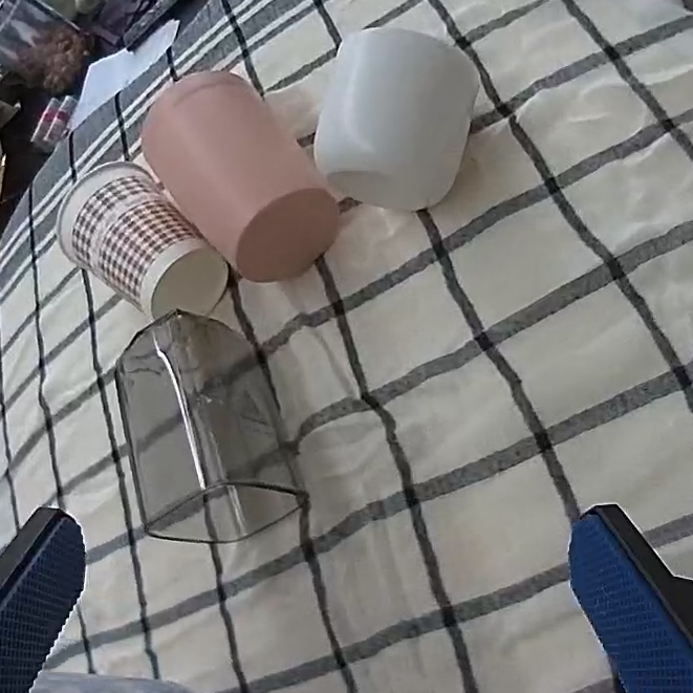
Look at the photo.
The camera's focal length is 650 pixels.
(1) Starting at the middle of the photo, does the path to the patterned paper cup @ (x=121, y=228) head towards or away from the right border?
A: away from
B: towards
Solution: A
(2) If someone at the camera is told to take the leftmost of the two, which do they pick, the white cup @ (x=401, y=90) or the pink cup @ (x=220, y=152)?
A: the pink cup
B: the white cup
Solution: A
